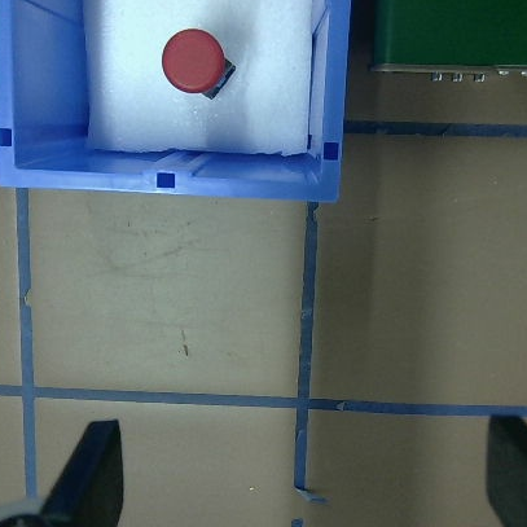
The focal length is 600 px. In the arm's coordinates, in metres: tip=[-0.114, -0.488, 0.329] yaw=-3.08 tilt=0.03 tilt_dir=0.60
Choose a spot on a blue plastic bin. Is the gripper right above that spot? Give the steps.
Blue plastic bin: at (40, 99)
Going straight down, the gripper lands at: (281, 236)
Gap right in the picture ≈ -0.152 m
Gap up in the picture ≈ 0.108 m
Picture right, in the arm's axes = (cos(yaw), sin(yaw)) = (cos(-3.08), sin(-3.08)) = (-0.998, -0.062)
Picture up, in the arm's axes = (-sin(yaw), cos(yaw)) = (0.062, -0.998)
Move = gap right · picture right + gap up · picture up = -0.152 · (-0.998, -0.062) + 0.108 · (0.062, -0.998) = (0.158, -0.098) m
Target = tip + move = (-0.114, -0.488) + (0.158, -0.098) = (0.044, -0.586) m
Distance to move = √(0.158² + (-0.098)²) = 0.186 m
Lined up (within 0.02 m)? 0.186 ≥ 0.02, so no
